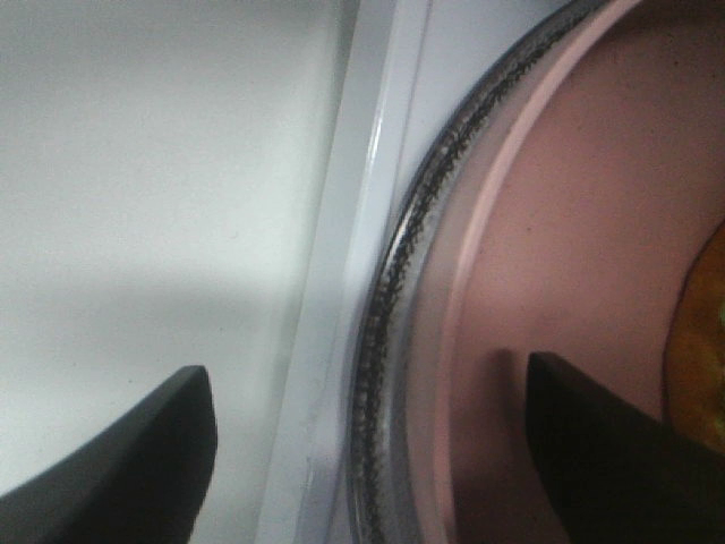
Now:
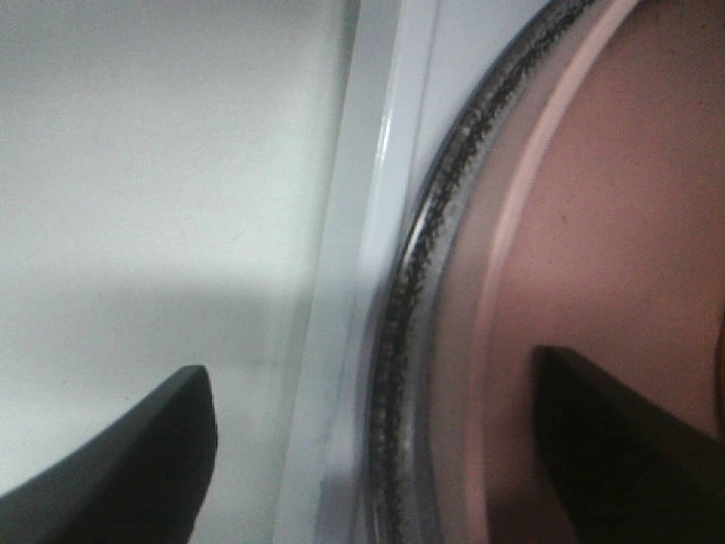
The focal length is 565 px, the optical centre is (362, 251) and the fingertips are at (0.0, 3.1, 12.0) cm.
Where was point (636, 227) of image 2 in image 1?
[595, 235]
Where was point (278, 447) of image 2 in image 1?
[269, 428]
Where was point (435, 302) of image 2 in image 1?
[413, 301]
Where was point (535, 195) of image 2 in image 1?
[500, 210]
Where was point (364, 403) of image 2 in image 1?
[348, 387]
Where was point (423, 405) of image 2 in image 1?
[400, 390]
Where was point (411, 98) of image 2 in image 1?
[397, 117]
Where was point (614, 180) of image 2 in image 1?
[575, 194]
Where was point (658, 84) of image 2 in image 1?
[614, 112]
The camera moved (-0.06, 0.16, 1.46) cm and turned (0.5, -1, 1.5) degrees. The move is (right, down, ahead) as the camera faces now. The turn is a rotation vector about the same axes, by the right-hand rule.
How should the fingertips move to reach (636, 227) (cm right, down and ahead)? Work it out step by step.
Same point in image 1: (595, 235)
Lens distortion: small
With the camera's turn undone = (595, 235) rotated by (-0.5, 1, -1.5) degrees = (606, 234)
Shift in x = 606 − 636 = -30 px
Pixels from centre = 606 − 362 = 244 px
Depth = (focal length × move right − pixels from centre × move ahead) / shift = (565 × (-0.06) − 244 × 1.46) / (-30) = (-33.9 − 356.24) / (-30) = -390.14 / (-30) = 13.0 cm
Right of the camera = (x − centre x) × depth / focal length = (636 − 362) × 13.0 / 565 = 6.3 cm
Down from the camera = (y − centre y) × depth / focal length = (227 − 251) × 13.0 / 565 = -0.6 cm
From the fingertips = (right, down, depth) − fingertips = (6.3, -0.6, 13.0) − (0.0, 3.1, 12.0) = (6.3, -3.7, 1.0) cm
Between the fingers? no
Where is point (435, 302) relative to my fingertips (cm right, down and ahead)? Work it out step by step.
Same point in image 1: (413, 301)
Lens distortion: small
With the camera's turn undone = (413, 301) rotated by (-0.5, 1, -1.5) degrees = (424, 305)
Shift in x = 424 − 435 = -11 px
Pixels from centre = 424 − 362 = 62 px
Depth = (focal length × move right − pixels from centre × move ahead) / shift = (565 × (-0.06) − 62 × 1.46) / (-11) = (-33.9 − 90.52) / (-11) = -124.42 / (-11) = 11.3 cm
Right of the camera = (x − centre x) × depth / focal length = (435 − 362) × 11.3 / 565 = 1.5 cm
Down from the camera = (y − centre y) × depth / focal length = (302 − 251) × 11.3 / 565 = 1.0 cm
From the fingertips = (right, down, depth) − fingertips = (1.5, 1.0, 11.3) − (0.0, 3.1, 12.0) = (1.5, -2.1, -0.7) cm
Between the fingers? no
